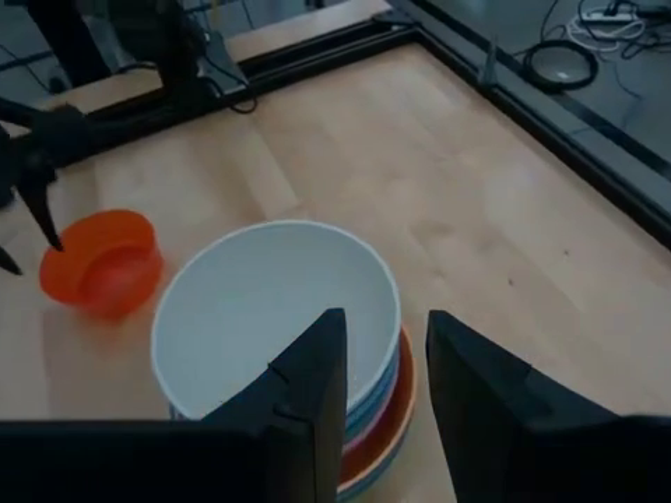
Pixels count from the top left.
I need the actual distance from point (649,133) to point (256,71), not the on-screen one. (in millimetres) 1548 mm
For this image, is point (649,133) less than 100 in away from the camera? yes
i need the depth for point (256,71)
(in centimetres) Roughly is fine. 69 cm
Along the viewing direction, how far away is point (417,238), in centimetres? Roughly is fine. 49 cm
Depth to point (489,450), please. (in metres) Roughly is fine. 0.07 m
